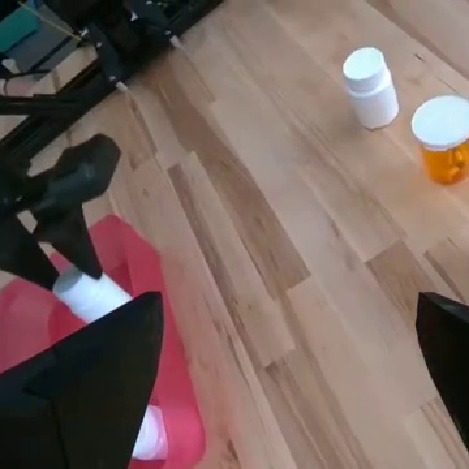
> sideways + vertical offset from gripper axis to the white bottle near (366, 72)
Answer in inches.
Move the gripper 3.3 inches right and 2.3 inches up.
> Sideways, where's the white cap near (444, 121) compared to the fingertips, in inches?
Close to 5.1 inches right.
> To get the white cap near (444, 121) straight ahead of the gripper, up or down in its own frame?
For pointing at the white cap near (444, 121), the required vertical shift in the tool frame is up.
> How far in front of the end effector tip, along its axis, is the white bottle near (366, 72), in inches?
11.5 inches or so.
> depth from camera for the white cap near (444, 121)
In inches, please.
Its depth is about 12.4 inches.
